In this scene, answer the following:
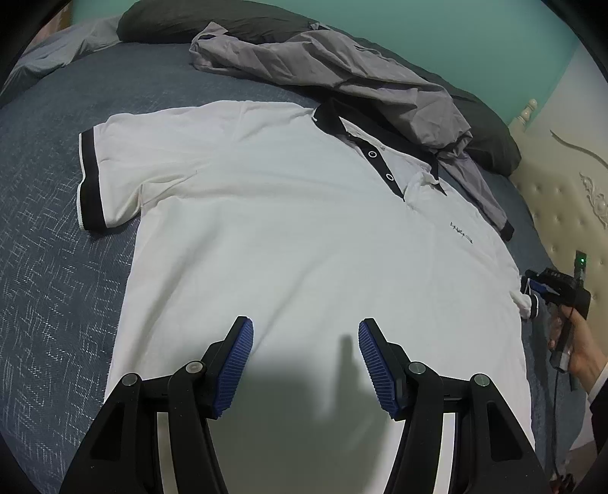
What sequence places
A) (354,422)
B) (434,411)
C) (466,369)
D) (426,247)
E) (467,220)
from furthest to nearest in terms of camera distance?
(467,220) → (426,247) → (466,369) → (354,422) → (434,411)

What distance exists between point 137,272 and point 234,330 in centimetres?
6.6

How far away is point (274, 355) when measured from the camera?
11.9 centimetres

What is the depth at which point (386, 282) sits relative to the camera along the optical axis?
17.6cm

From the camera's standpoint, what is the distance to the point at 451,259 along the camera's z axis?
0.238 metres

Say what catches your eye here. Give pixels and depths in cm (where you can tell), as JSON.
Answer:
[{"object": "white polo shirt", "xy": [304, 227], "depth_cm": 17.1}, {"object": "crumpled grey jacket", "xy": [342, 68], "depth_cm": 32.7}, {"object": "padded cream headboard", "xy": [570, 198]}, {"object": "blue bedspread", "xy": [57, 285]}]

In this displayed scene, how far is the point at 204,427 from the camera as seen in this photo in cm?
5.0

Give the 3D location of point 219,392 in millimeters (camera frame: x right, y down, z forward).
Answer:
(-29, 46, 67)

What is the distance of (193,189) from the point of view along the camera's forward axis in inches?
5.78

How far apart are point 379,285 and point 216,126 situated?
0.708ft

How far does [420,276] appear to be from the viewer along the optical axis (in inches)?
7.73

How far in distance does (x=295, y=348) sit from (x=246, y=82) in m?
0.420

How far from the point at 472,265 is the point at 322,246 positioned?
0.230m

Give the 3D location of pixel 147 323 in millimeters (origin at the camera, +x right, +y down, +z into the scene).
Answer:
(-81, 34, 99)

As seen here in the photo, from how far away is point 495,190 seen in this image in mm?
637

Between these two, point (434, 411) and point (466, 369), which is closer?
point (434, 411)

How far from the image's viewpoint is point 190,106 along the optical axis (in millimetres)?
228

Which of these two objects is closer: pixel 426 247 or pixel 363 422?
pixel 363 422
